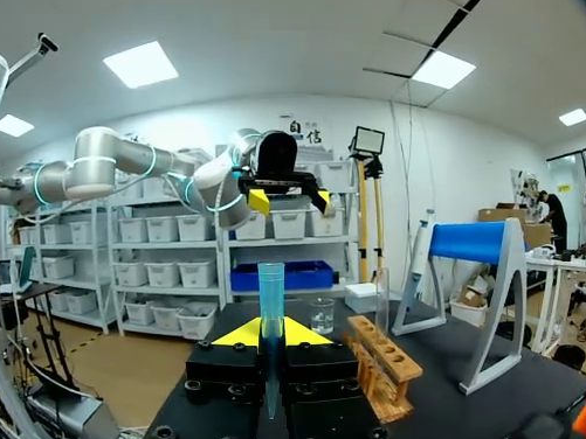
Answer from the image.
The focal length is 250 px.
Prompt: What's the distance from my viewpoint to the stand @ (467, 245)? Roughly is fine.
Response: 37 centimetres

Prompt: If I'm looking through this camera, how far away is the tube @ (381, 294)? Roughly is fine.
Response: 34 centimetres

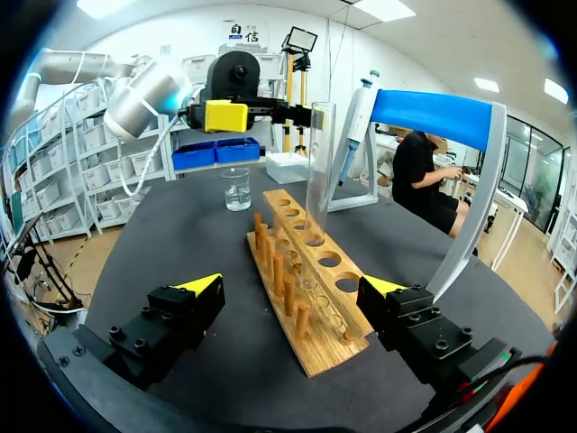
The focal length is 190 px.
Prompt: What's the distance from my viewpoint to the pipette @ (355, 116)? Roughly is fine.
Response: 29 centimetres

Prompt: If I'm looking through this camera, how far away is the wooden rack @ (315, 333)? Roughly is fine.
Response: 16 centimetres

